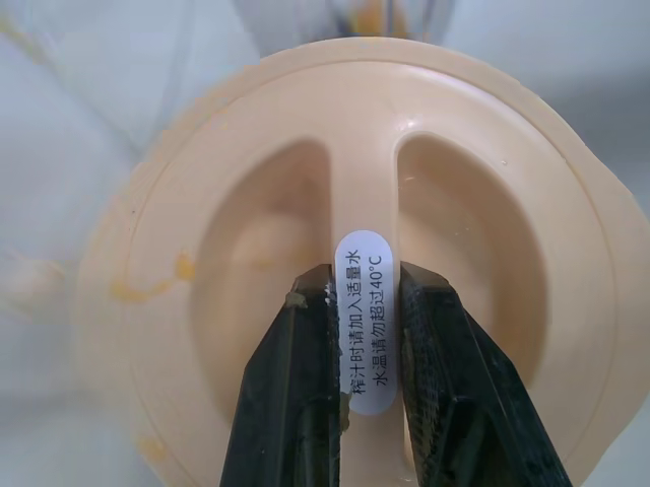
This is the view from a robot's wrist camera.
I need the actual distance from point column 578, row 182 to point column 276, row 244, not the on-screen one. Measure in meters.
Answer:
0.082 meters.
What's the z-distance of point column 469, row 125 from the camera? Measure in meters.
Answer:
0.104 meters.
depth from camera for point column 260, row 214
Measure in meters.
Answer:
0.115 meters.
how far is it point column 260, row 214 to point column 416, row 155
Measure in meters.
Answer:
0.046 meters.
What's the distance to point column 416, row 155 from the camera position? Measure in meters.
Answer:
0.106 meters.
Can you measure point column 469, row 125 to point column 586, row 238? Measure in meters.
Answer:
0.041 meters.
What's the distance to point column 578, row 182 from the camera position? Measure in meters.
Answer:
0.101 meters.
